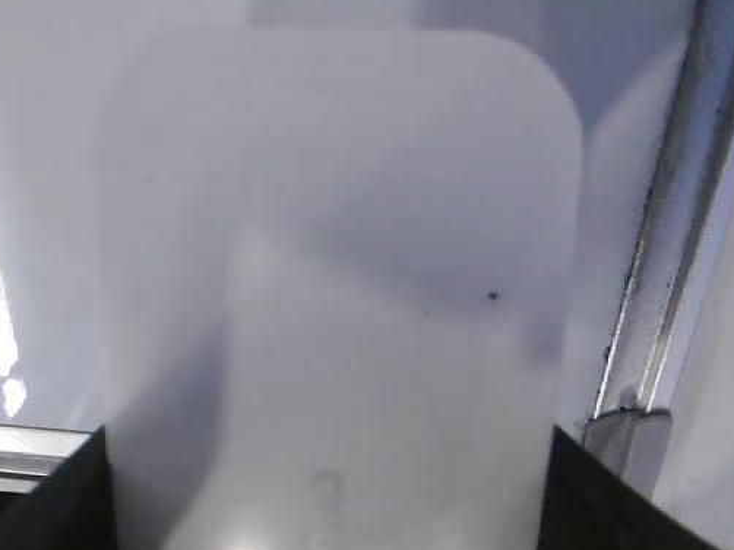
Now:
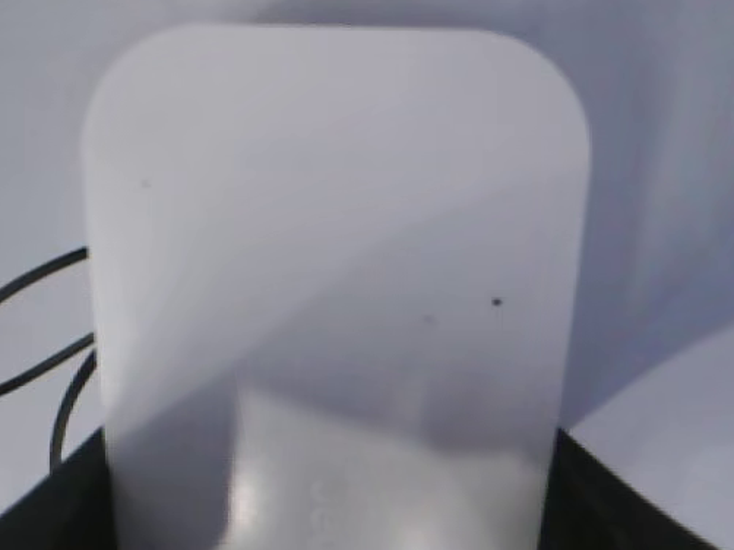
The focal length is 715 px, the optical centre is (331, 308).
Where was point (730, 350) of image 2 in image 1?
out of view
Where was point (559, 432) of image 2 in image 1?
on the gripper
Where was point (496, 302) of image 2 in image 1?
moved
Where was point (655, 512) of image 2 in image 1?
on the gripper
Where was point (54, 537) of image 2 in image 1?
on the gripper
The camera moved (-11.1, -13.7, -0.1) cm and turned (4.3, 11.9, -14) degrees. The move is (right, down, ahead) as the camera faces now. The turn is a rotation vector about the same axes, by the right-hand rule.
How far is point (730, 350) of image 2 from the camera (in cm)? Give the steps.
Same point in image 1: out of view, so can't triangulate
Depth ≈ 13.6 cm
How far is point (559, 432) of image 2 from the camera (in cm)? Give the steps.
Same point in image 1: it moves with the camera, so can't triangulate
Depth ≈ 10.6 cm
